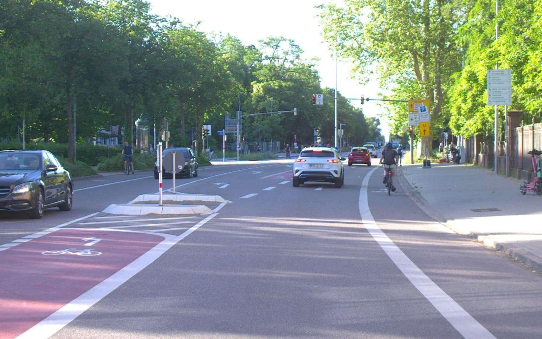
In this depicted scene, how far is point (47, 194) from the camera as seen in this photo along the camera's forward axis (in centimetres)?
2209

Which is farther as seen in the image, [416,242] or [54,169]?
[54,169]

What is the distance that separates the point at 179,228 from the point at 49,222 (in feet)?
9.94

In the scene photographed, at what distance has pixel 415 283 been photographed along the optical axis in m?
11.9

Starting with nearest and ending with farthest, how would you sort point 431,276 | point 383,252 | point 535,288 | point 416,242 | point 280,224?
point 535,288 < point 431,276 < point 383,252 < point 416,242 < point 280,224

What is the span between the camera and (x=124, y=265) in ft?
43.6

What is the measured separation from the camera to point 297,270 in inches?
515

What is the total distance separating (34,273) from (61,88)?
35842 millimetres

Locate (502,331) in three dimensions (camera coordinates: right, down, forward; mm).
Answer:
(1886, 1310, 8843)

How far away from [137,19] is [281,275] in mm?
56984

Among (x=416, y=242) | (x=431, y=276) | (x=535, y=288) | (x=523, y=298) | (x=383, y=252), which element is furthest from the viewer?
(x=416, y=242)

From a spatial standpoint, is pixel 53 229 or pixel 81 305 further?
pixel 53 229

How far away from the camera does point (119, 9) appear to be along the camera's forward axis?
57.4 metres

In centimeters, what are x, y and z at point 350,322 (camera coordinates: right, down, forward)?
(67, 128, 919)

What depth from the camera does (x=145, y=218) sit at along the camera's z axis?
836 inches

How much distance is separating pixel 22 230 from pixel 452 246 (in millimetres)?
7217

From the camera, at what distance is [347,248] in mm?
15819

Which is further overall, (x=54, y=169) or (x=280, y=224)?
(x=54, y=169)

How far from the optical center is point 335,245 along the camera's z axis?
16.2 meters

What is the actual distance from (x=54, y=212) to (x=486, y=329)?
1483 centimetres

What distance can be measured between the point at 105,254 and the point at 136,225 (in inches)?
199

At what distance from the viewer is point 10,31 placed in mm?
36710

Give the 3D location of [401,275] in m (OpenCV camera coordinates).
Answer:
(1.51, 1.22, 12.59)
